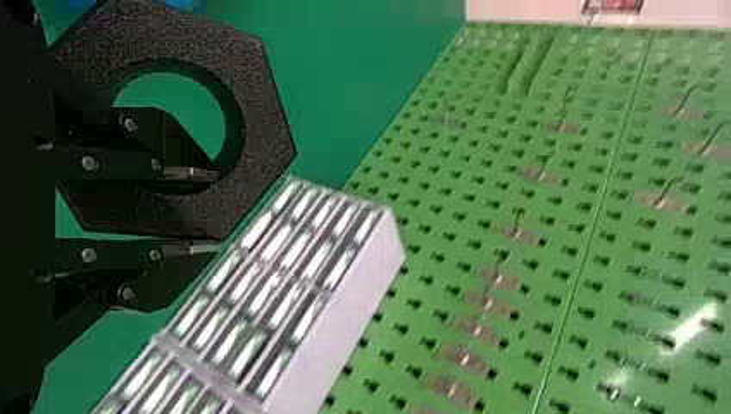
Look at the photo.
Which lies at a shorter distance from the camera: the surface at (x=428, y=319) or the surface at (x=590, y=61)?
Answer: The surface at (x=428, y=319)
